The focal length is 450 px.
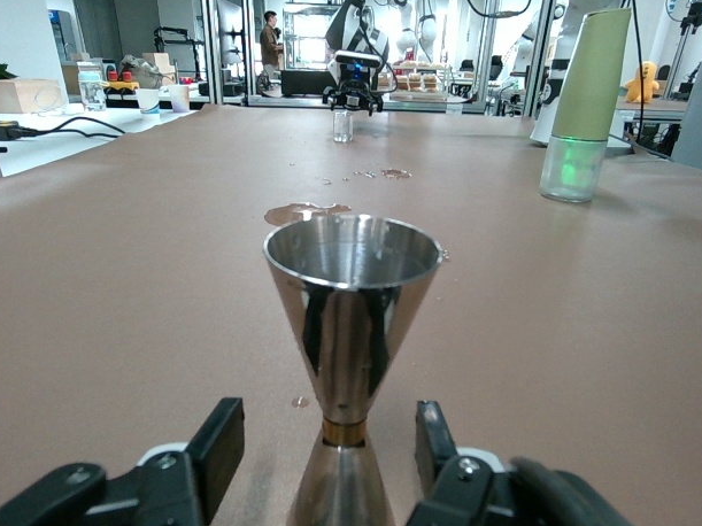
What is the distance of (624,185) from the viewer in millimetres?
709

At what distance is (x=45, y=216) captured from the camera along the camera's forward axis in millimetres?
490

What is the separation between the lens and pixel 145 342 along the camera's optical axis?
10.98 inches

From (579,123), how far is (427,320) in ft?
1.381

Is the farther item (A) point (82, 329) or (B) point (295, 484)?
(A) point (82, 329)

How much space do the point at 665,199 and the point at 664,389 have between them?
506 mm

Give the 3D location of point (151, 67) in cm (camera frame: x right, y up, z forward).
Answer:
(-108.0, 105.9, 240.5)

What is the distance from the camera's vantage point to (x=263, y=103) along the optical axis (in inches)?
85.41

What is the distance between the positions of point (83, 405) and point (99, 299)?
12.1 centimetres

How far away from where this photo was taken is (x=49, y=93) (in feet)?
4.893

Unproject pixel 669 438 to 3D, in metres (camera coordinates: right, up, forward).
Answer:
(0.158, -0.087, 0.217)

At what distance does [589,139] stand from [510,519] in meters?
0.593

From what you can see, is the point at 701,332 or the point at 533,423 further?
the point at 701,332

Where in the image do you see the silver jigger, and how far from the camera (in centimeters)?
(352, 318), 10.9 centimeters

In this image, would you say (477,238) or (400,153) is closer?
(477,238)

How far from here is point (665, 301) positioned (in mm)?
349

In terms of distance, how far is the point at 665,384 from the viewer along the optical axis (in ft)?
0.839

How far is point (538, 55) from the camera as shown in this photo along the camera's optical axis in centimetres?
159.0

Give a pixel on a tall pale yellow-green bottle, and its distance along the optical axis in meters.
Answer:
(581, 99), 0.563 meters
